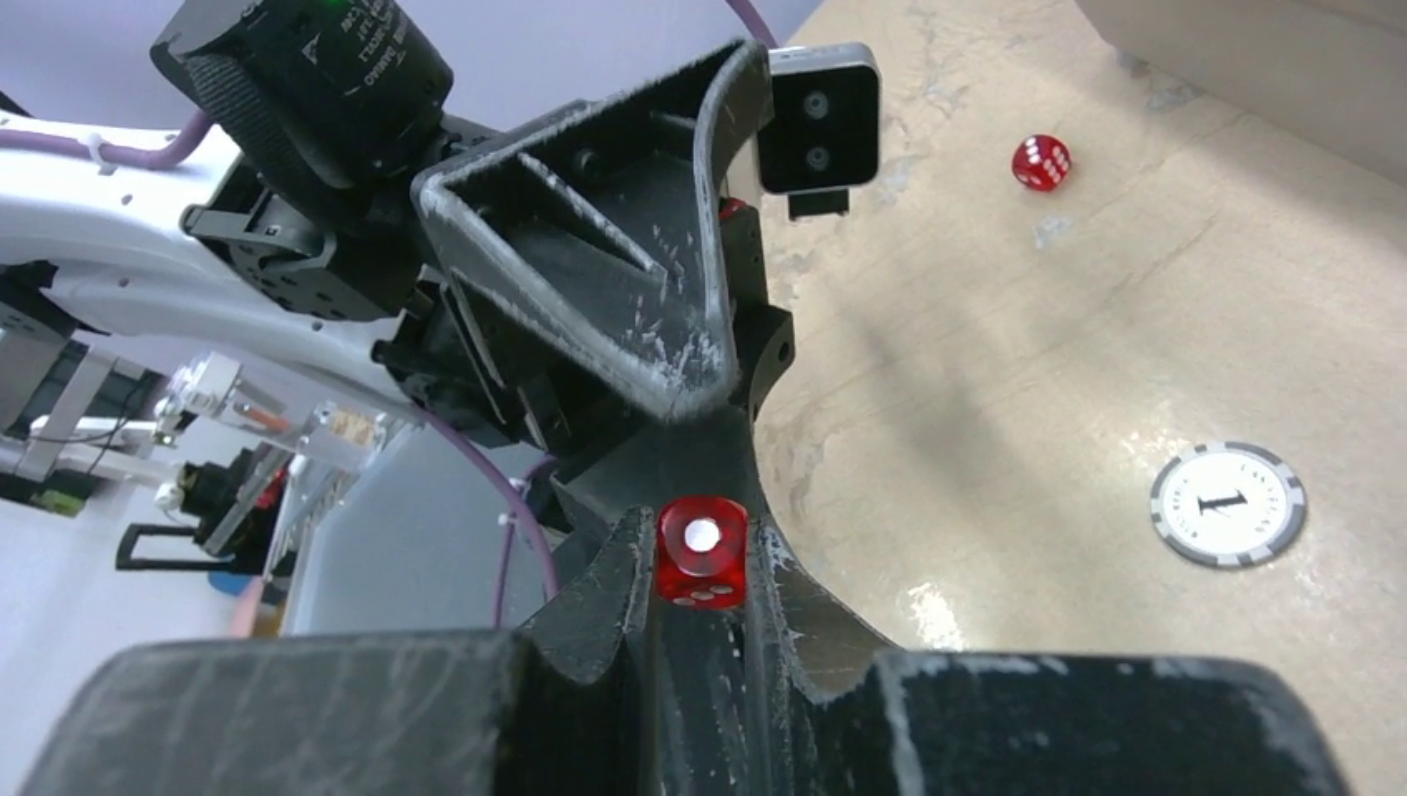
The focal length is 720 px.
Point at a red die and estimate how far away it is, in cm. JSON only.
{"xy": [1042, 156], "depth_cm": 31.0}
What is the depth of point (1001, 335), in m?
0.305
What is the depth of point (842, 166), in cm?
25.0
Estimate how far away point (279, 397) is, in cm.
78.8
